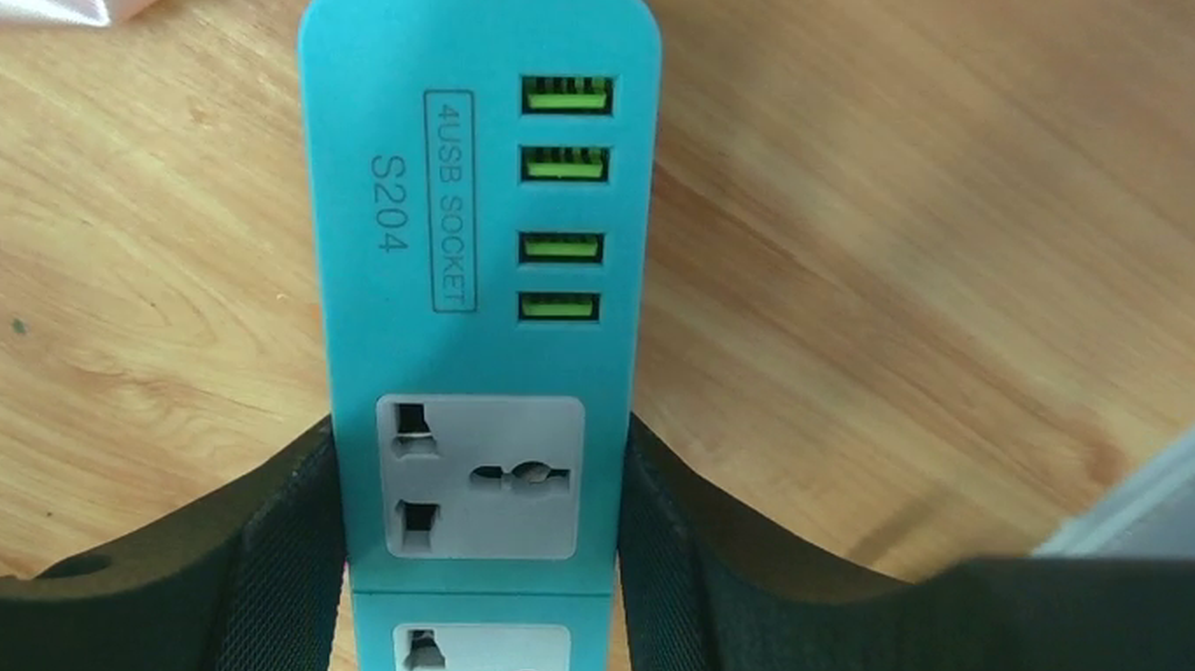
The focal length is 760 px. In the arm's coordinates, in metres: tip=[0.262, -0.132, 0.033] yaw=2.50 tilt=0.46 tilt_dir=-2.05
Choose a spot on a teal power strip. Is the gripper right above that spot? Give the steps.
Teal power strip: pixel (477, 77)
Where the gripper would land: (485, 427)
Gap right in the image ≈ 0.003 m
Gap up in the image ≈ 0.068 m
Image right, in the arm's axes = (cos(yaw), sin(yaw)) = (cos(2.50), sin(2.50)) = (-0.801, 0.598)
Image up, in the arm's axes = (-sin(yaw), cos(yaw)) = (-0.598, -0.801)
Move = gap right * image right + gap up * image up = 0.003 * (-0.801, 0.598) + 0.068 * (-0.598, -0.801) = (-0.043, -0.053) m
Goal = tip + move = (0.262, -0.132) + (-0.043, -0.053) = (0.219, -0.185) m
Length of the move = sqrt((-0.043)^2 + (-0.053)^2) = 0.068 m
Lined up (within 0.02 m)? 0.068 >= 0.02, so no
